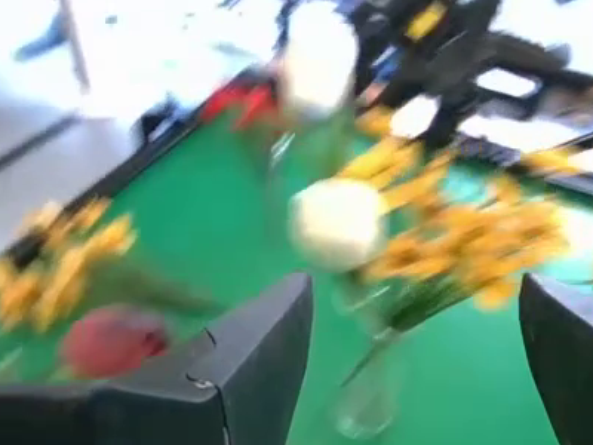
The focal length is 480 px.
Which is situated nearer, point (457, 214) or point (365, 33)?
point (457, 214)

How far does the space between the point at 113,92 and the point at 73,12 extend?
0.469 meters

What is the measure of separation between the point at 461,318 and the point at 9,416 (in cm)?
54.4

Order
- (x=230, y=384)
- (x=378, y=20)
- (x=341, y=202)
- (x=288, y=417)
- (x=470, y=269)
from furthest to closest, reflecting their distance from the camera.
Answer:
(x=378, y=20), (x=470, y=269), (x=341, y=202), (x=288, y=417), (x=230, y=384)

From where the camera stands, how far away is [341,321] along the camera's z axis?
0.522m

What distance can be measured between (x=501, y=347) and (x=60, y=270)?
0.473 metres

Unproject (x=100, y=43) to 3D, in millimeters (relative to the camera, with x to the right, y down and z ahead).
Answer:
(-944, -871, 2447)

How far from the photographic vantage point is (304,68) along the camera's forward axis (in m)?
0.267

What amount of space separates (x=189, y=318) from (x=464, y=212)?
0.346 meters

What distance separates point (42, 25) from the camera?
311.0 centimetres

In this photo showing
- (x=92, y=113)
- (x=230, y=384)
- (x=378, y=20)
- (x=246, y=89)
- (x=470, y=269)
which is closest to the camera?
(x=230, y=384)

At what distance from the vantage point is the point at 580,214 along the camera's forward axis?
68.2 cm

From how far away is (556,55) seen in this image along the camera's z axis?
0.954 meters

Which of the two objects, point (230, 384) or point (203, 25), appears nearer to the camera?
point (230, 384)

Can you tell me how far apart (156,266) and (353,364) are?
0.815 ft

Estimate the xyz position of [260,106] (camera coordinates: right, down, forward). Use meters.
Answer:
(-0.056, -0.189, 0.791)

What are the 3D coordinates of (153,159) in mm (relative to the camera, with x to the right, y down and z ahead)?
(-199, -90, 709)

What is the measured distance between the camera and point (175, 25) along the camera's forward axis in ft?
11.051

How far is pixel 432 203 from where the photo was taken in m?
0.257

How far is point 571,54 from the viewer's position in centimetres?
96.7

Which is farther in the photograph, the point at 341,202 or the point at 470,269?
the point at 470,269

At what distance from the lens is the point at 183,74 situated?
9.388ft

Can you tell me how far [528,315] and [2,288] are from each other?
20.45 inches
